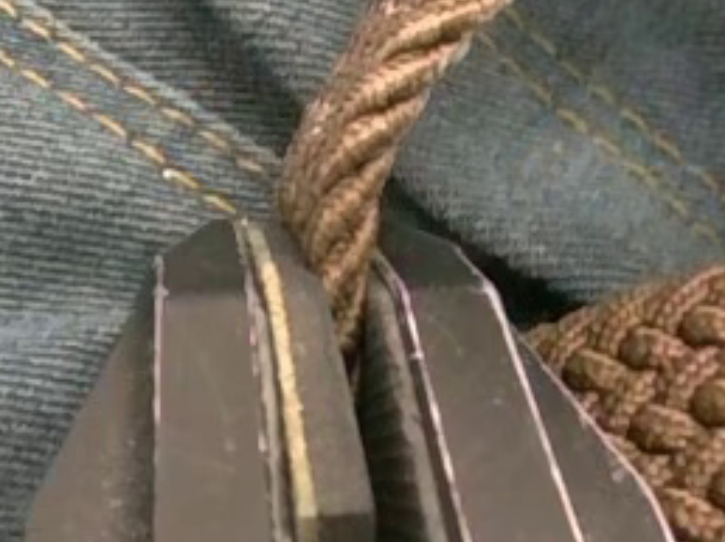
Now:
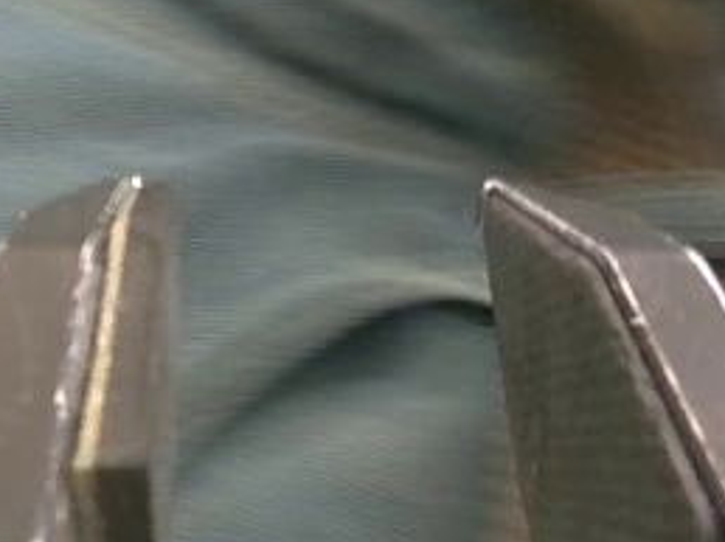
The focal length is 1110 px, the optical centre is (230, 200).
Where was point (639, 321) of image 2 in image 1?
on the gripper
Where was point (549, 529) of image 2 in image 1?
on the gripper
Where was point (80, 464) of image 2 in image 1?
on the gripper
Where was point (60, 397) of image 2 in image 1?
on the gripper
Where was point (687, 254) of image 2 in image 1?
on the gripper
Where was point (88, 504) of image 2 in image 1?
on the gripper
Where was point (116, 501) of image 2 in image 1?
on the gripper
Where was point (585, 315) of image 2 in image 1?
on the gripper
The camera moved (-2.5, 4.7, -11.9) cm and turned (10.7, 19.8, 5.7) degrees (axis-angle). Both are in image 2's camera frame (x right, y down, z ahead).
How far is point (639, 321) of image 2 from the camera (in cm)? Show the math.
Same point in image 1: it moves with the camera, so can't triangulate
Estimated depth ≈ 7.0 cm
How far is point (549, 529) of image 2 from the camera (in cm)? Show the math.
Same point in image 1: it moves with the camera, so can't triangulate
Estimated depth ≈ 8.4 cm
